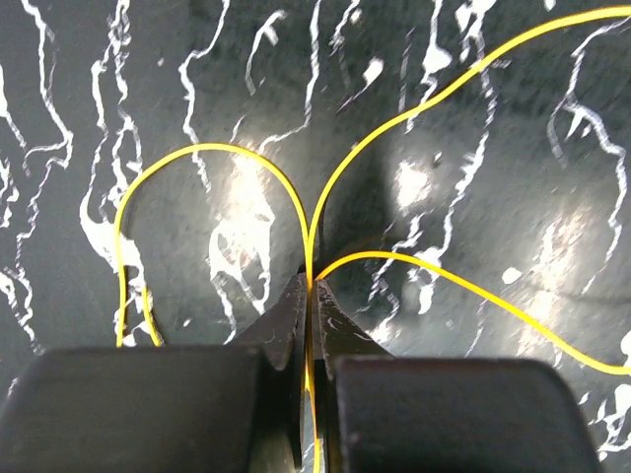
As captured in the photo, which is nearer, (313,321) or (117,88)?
(313,321)

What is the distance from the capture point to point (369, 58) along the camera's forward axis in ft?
0.428

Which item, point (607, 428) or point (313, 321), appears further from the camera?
point (607, 428)

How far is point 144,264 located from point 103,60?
7.8 cm

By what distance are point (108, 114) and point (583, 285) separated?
0.189 m

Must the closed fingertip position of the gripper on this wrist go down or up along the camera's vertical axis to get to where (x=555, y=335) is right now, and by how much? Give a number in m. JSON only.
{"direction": "down", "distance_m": 0.018}

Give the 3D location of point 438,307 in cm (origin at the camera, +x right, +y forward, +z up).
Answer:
(4.8, 15.0, -2.7)

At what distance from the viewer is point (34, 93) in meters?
0.144

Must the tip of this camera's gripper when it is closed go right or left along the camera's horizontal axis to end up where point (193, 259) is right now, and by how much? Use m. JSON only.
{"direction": "left", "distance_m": 0.048}

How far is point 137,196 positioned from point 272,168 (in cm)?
5.5

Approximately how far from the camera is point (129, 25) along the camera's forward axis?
0.441 feet

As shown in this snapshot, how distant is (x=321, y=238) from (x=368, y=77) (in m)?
0.060

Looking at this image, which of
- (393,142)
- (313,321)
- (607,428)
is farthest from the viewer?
(607,428)

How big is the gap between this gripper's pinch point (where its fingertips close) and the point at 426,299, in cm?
4.5

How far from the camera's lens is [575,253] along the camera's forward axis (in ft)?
0.460

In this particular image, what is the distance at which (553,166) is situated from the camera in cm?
13.3

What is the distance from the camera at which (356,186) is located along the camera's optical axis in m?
0.142

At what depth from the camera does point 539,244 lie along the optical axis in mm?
141

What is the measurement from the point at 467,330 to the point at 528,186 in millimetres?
59

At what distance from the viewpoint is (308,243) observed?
0.148 m

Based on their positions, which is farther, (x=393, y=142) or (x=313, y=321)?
(x=393, y=142)

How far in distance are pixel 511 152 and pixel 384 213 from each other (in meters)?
0.049

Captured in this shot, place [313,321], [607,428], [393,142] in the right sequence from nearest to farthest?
[313,321] < [393,142] < [607,428]

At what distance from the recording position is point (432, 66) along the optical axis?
0.424 ft

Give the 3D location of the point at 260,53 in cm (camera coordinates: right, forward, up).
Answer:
(-2.0, 13.3, 6.5)

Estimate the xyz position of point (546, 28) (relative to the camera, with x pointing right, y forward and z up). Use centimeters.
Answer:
(7.5, 12.3, 6.9)

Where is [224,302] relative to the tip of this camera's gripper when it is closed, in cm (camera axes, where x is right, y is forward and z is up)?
(-3.6, 0.9, -0.6)
